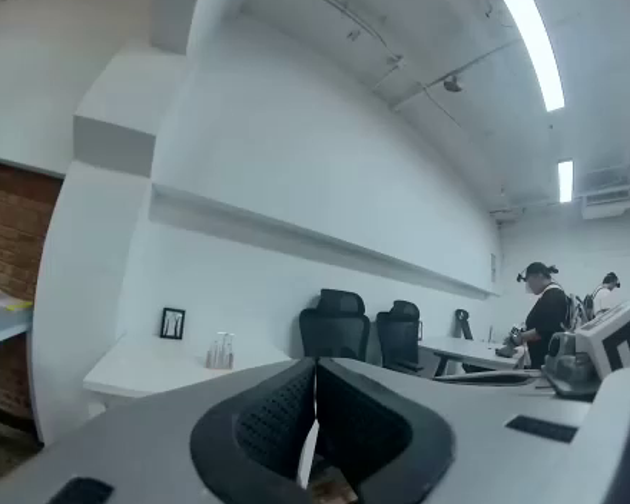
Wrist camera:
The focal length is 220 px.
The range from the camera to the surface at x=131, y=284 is 82 centimeters.
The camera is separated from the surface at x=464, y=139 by 222 centimeters.
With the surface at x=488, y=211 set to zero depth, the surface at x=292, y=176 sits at -238 centimeters.
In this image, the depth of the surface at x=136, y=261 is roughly 86 centimeters.
